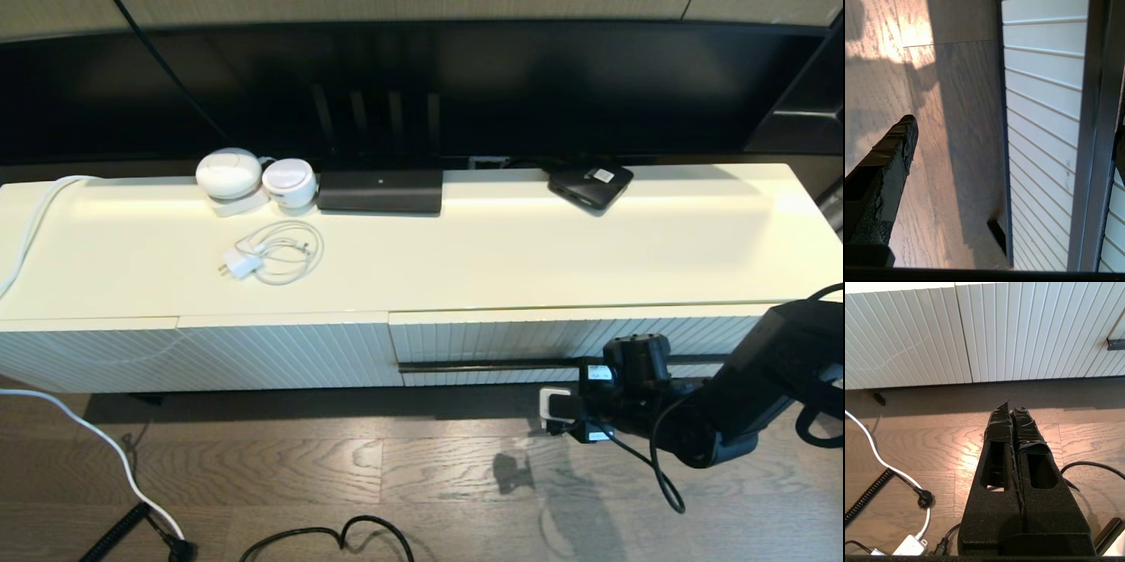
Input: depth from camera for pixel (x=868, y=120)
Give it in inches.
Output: That's 13.3 inches.
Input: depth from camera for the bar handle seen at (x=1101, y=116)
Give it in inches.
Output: That's 5.4 inches.
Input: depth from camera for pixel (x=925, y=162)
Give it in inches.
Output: That's 15.3 inches.
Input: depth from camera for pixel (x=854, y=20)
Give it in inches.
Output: That's 11.5 inches.
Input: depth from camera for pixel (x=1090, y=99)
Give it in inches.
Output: That's 5.7 inches.
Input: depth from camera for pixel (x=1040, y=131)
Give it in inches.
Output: That's 8.9 inches.
